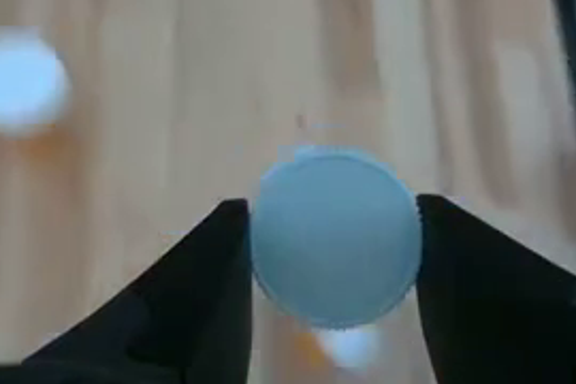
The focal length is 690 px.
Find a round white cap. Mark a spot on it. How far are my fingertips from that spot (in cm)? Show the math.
Where the fingertips would meet: pixel (330, 230), depth ≈ 11.0 cm
Round white cap: pixel (333, 208), depth ≈ 10.0 cm
Forward = object depth − fingertip depth = 10.0 − 11.0 = -1.0 cm
Right of the fingertips ≈ 0.0 cm
Down from the fingertips ≈ -0.5 cm
Distance = √(forward² + right² + down²) = √((-1.0)² + 0.0² + (-0.5)²) = 1.1 cm
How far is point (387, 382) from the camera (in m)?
0.385
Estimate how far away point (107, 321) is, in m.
0.067
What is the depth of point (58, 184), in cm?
37.9
